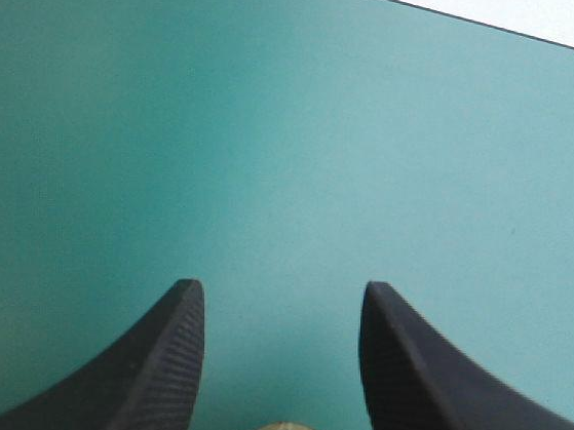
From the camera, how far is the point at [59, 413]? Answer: The range from the camera to the point at [59, 413] is 2.7 inches.
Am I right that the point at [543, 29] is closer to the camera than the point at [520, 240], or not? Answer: Nope.
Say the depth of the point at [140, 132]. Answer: From the lens, the point at [140, 132] is about 13.4 inches away.
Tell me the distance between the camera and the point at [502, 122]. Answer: The z-distance from the camera to the point at [502, 122] is 13.2 inches.
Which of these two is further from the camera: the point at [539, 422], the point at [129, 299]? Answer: Seen from the camera, of the point at [539, 422] and the point at [129, 299] the further one is the point at [129, 299].
